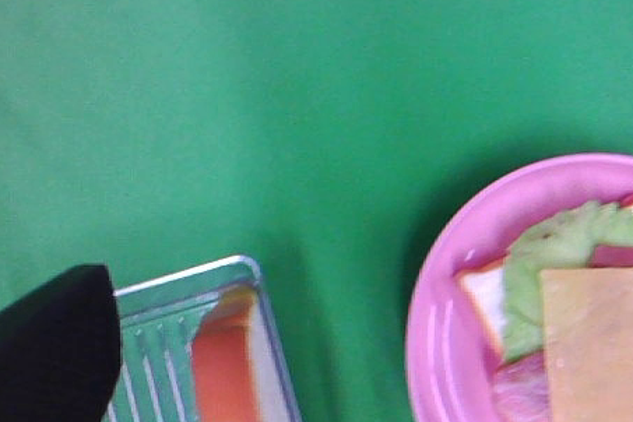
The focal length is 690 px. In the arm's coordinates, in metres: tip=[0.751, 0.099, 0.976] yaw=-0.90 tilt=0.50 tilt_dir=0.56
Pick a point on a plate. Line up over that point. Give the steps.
Plate: at (450, 364)
Going straight down, the gripper lands at: (353, 246)
Offset right in the image ≈ 0.052 m
Offset up in the image ≈ -0.059 m
Image right, in the arm's axes = (cos(yaw), sin(yaw)) = (cos(-0.90), sin(-0.90)) = (0.622, -0.783)
Image up, in the arm's axes = (-sin(yaw), cos(yaw)) = (0.783, 0.622)
Move = offset right * image right + offset up * image up = 0.052 * (0.622, -0.783) + (-0.059) * (0.783, 0.622) = (-0.014, -0.077) m
New position = tip + move = (0.751, 0.099) + (-0.014, -0.077) = (0.737, 0.022) m
Distance to move = sqrt((-0.014)^2 + (-0.077)^2) = 0.078 m
Lined up to begin with (within 0.02 m)? 0.078 >= 0.02, so no
